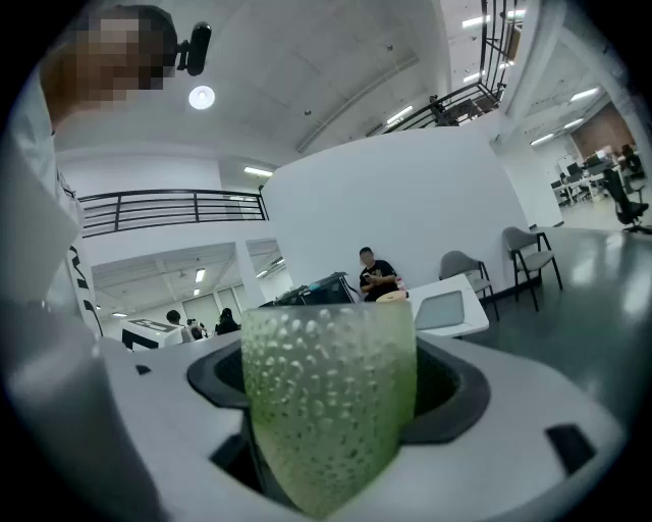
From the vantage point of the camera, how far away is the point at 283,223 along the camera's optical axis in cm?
309.8

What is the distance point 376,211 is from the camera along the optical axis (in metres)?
1.998

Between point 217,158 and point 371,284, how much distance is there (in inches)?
195.61

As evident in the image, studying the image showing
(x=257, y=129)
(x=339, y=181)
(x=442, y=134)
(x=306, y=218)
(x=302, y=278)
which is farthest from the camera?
(x=257, y=129)

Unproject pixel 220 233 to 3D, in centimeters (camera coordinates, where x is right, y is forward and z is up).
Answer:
(-200.8, 248.1, 45.8)

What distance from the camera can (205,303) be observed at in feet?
18.713

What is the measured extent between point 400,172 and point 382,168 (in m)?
0.258

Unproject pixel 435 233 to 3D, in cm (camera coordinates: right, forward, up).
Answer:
(127.3, 162.8, 29.8)

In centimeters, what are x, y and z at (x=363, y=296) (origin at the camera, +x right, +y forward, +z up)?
(48.5, 215.3, -53.8)

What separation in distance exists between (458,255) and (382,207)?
1.123 meters

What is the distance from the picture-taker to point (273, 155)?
4540 millimetres

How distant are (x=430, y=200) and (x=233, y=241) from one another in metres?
3.222

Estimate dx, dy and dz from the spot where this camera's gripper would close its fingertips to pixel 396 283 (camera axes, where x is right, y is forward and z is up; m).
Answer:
(0.886, 1.800, -0.276)

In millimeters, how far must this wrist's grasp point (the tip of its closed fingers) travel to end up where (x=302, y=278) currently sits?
3000

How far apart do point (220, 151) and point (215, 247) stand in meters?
2.922

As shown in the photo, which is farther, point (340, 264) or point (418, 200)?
point (340, 264)

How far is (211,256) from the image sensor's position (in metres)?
2.841

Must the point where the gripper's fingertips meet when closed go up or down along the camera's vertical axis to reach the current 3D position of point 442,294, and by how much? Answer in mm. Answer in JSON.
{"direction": "down", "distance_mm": 160}

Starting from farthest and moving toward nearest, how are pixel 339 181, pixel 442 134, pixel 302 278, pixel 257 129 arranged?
1. pixel 257 129
2. pixel 302 278
3. pixel 339 181
4. pixel 442 134

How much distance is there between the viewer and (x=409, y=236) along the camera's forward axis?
181.3 cm

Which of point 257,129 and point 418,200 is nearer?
point 418,200

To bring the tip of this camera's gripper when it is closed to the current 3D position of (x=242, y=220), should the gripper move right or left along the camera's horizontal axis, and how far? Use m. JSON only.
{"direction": "left", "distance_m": 1.759}

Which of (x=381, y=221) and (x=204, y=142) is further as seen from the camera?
(x=204, y=142)

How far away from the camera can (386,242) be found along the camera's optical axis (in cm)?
199.3

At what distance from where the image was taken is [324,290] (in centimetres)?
183.5

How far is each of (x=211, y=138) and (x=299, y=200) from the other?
3.456 m

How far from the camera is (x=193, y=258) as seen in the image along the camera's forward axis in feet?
8.430
